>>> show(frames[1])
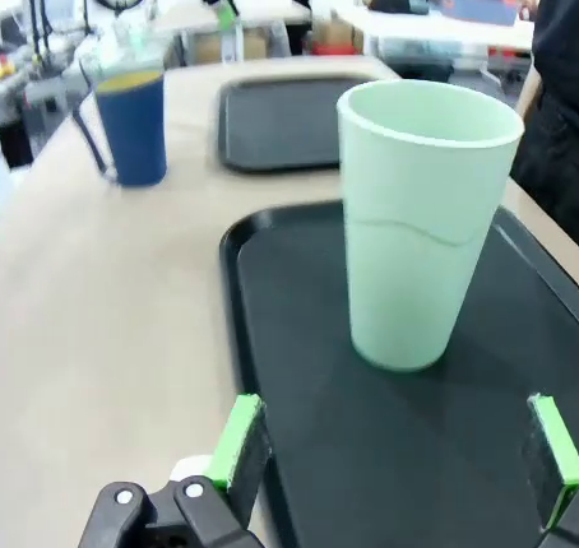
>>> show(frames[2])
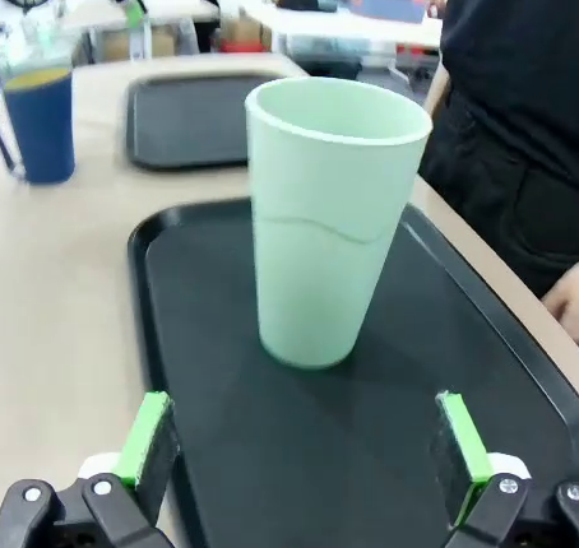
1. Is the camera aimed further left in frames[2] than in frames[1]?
No.
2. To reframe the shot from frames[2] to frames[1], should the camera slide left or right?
Left.
